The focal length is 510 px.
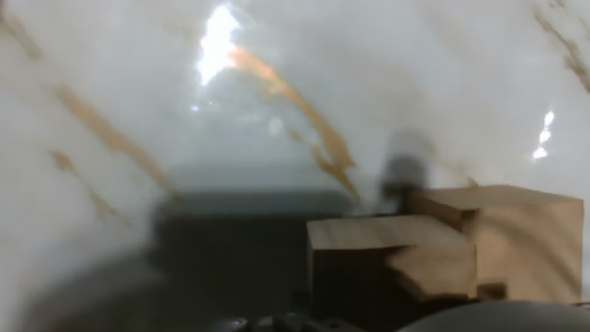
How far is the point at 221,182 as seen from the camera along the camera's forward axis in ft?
0.822

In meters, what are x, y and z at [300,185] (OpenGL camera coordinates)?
(0.003, -0.010, -0.258)

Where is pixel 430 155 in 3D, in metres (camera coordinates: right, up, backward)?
(0.071, 0.006, -0.268)

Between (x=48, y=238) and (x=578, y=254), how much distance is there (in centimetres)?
22.7

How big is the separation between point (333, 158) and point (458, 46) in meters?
0.087

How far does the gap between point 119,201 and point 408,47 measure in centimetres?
16.3

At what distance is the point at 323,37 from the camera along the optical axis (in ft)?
0.829

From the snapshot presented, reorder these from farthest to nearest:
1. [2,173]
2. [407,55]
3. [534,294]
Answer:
[407,55], [2,173], [534,294]

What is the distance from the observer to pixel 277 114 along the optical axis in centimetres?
25.2

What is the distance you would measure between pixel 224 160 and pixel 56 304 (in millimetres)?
105

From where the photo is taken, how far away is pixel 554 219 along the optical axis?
19.0cm

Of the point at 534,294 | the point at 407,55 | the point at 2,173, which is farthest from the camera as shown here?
the point at 407,55

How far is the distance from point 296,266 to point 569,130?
16.7 centimetres

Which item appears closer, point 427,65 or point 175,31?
point 175,31

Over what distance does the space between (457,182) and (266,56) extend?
0.121 meters

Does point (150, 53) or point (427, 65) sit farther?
point (427, 65)

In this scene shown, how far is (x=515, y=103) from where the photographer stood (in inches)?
10.78

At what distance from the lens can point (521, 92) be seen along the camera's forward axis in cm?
27.4

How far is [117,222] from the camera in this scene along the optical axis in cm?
24.4

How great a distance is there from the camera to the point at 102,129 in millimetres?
239

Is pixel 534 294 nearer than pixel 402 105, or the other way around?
pixel 534 294

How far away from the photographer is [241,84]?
0.814ft

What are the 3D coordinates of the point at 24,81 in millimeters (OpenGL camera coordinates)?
(-122, 38, -231)
